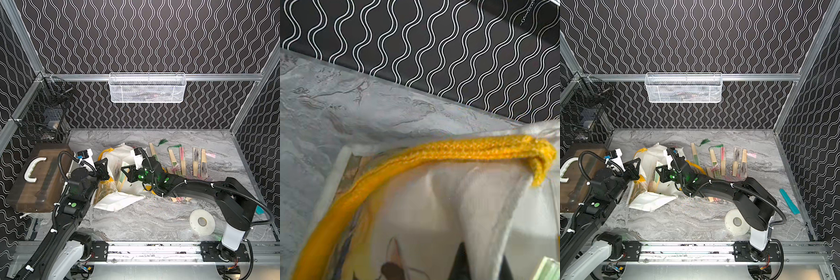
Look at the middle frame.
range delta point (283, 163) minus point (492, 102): -22.3 cm
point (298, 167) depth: 38.2 cm
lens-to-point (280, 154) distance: 38.7 cm
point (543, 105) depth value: 60.1 cm
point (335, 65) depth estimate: 53.7 cm
